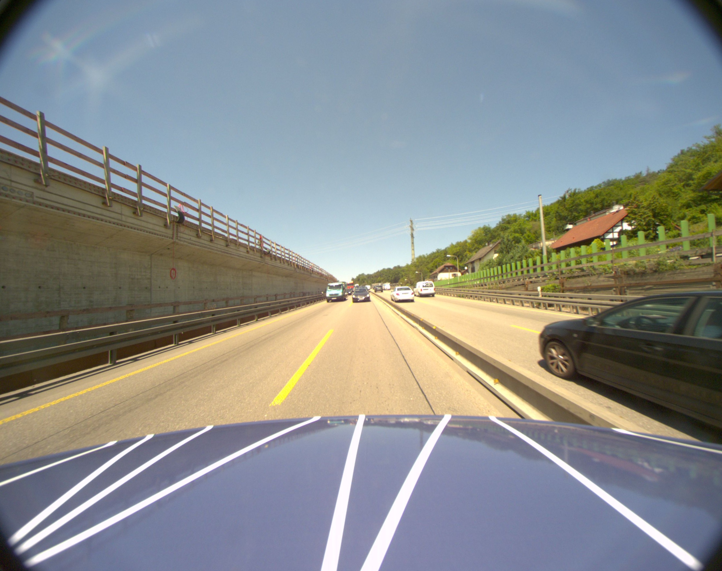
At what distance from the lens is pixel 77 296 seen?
26.8ft

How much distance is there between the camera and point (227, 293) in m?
17.1

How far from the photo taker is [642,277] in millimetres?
9593

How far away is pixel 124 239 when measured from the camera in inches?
356

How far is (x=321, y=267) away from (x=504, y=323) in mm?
42956

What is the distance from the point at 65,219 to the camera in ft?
23.2

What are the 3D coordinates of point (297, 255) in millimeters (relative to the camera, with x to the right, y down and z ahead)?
(-8040, -4052, 31131)

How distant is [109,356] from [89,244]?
5.41 meters

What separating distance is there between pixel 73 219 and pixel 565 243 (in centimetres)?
5141

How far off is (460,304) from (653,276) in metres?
11.0

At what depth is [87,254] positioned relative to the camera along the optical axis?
8515 mm

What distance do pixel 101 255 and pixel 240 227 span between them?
8.69 meters

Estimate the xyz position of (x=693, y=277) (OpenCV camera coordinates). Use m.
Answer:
(10.49, -0.35, 8.04)

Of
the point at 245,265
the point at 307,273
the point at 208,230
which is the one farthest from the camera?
the point at 307,273

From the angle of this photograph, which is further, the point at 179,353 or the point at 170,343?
the point at 170,343

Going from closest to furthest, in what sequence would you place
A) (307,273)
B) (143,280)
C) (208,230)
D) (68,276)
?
(68,276)
(143,280)
(208,230)
(307,273)

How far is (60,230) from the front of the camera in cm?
727

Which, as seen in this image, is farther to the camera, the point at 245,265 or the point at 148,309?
the point at 245,265

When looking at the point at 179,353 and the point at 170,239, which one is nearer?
the point at 179,353

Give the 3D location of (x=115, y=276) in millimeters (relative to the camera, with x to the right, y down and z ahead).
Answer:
(-9229, -447, 9470)

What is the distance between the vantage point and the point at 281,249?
2535cm

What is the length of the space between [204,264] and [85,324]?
6.70m

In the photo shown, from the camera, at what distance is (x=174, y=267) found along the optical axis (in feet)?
40.7
